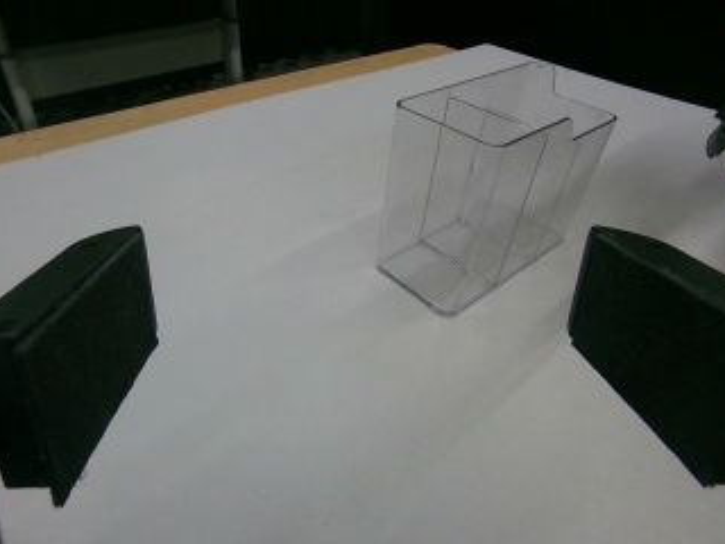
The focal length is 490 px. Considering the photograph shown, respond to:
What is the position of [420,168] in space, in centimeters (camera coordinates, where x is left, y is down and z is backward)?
(-2.8, -5.0, -24.3)

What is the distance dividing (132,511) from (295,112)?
1.315 feet

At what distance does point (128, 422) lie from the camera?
207 millimetres

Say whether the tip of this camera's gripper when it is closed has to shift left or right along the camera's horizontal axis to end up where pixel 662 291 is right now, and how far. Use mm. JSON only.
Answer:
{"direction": "right", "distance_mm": 45}

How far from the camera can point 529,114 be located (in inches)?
12.54

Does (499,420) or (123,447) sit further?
(499,420)

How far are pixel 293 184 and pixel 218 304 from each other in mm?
140

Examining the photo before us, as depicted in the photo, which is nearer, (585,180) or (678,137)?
(585,180)

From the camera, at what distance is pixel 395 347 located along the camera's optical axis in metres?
0.256

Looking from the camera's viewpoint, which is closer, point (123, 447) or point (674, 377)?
point (674, 377)

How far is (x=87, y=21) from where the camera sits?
1581 mm

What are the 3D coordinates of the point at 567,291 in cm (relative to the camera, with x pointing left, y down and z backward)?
(-12.2, 1.2, -30.4)

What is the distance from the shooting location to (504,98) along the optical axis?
0.303 m

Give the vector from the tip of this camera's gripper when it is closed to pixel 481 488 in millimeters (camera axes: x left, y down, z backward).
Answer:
(-45, 85, -88)

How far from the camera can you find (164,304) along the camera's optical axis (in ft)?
0.872

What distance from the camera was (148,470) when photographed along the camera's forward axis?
0.627 ft

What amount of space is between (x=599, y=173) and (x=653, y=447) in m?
0.272

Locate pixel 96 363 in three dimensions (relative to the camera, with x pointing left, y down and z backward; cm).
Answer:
(4.2, 1.5, -7.5)

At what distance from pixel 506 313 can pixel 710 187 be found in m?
0.268

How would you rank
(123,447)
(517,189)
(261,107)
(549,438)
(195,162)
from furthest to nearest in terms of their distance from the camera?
1. (261,107)
2. (195,162)
3. (517,189)
4. (549,438)
5. (123,447)

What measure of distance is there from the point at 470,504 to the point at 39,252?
0.278 meters

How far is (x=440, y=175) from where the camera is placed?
237 mm

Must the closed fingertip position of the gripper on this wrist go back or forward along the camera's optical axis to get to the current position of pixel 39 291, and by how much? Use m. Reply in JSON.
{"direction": "back", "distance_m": 0.043}

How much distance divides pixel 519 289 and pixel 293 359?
145 millimetres

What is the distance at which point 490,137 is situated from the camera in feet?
0.990

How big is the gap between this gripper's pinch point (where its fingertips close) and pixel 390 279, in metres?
0.187

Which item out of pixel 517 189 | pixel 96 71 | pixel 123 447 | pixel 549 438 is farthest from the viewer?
pixel 96 71
